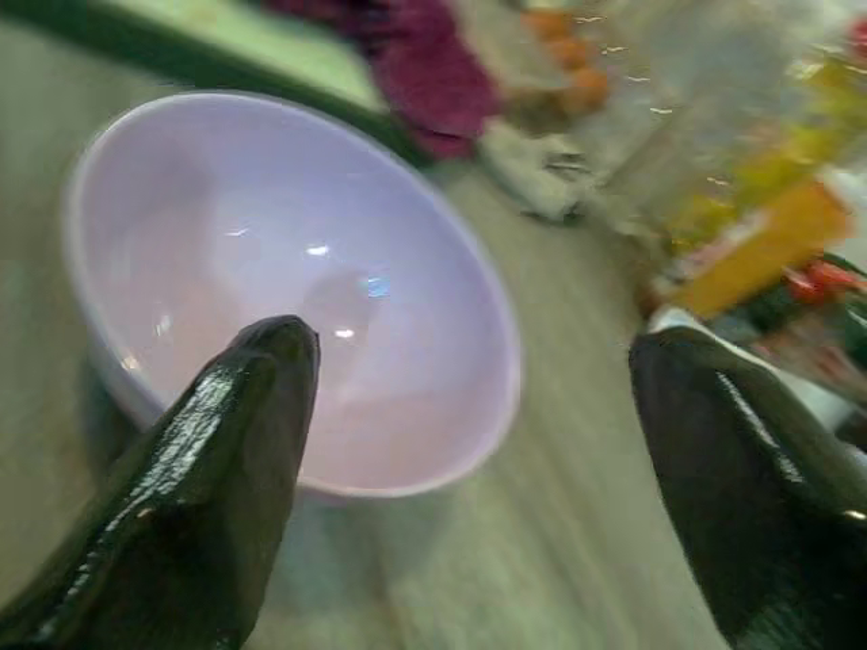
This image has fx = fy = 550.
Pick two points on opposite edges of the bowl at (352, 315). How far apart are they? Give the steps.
True size ≈ 13.6 cm
Edges: (65, 207), (519, 379)
Size in pixels = sqrt((519 - 65)^2 + (379 - 207)^2) = 485 px
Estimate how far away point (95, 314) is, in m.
0.117
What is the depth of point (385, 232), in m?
0.215
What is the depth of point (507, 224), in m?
0.364
